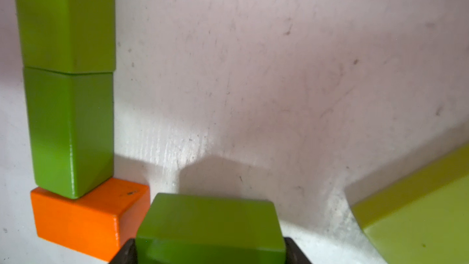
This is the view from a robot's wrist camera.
distance camera to the end green block at x=70, y=101: 10.7 cm
real length of the end green block at x=70, y=101: 6.1 cm
the orange block at x=92, y=224 camera range: 11.8 cm
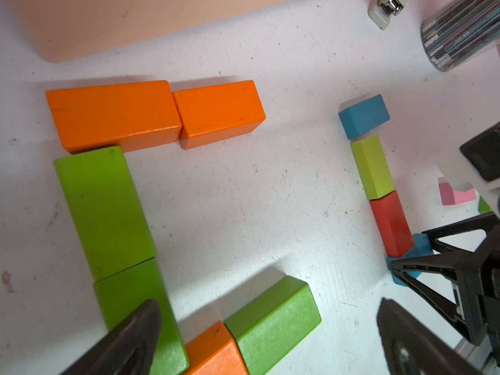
distance camera to the orange block at x=127, y=116: 12.4 cm
real length of the green block at x=275, y=320: 5.8 cm
the pink block at x=453, y=197 camera range: 29.4 cm
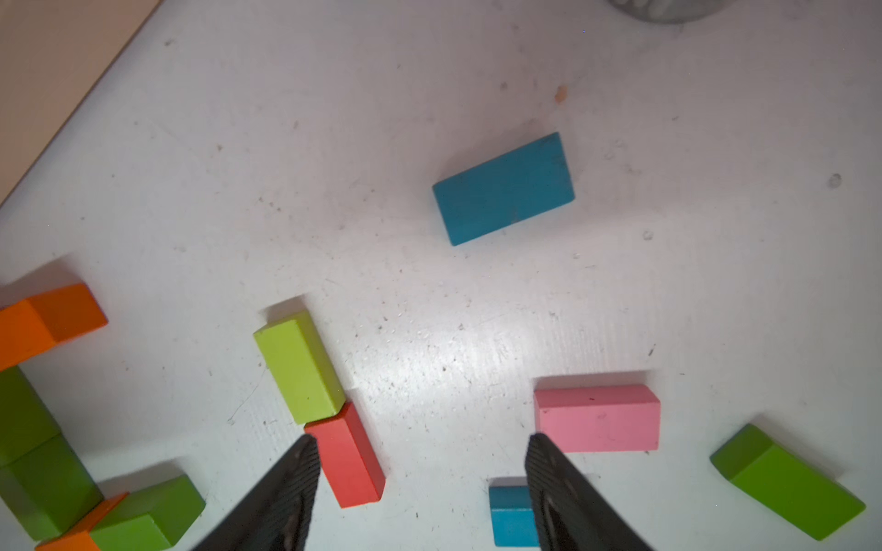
distance camera to the blue block at x=519, y=184: 14.2 cm
real length of the yellow-green block at x=289, y=341: 6.1 cm
the red block at x=350, y=465 camera range: 19.4 cm
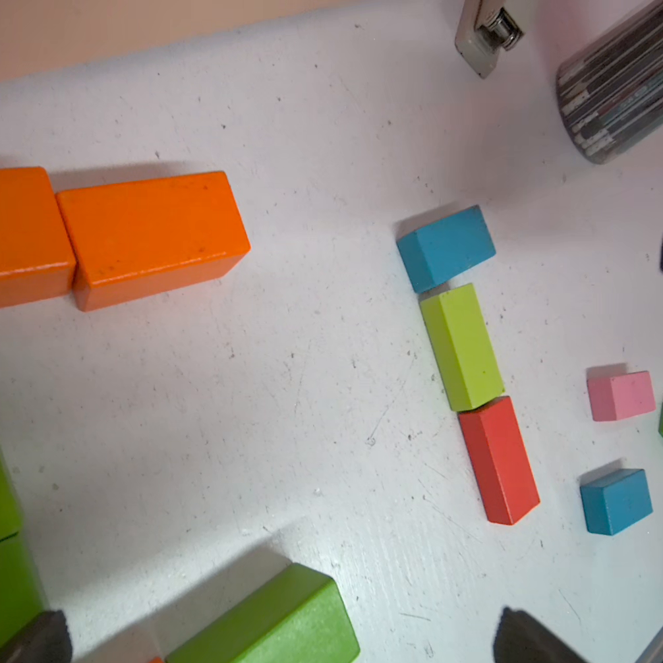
distance camera to the blue block at x=444, y=246: 23.1 cm
the green block at x=277, y=647 camera range: 14.6 cm
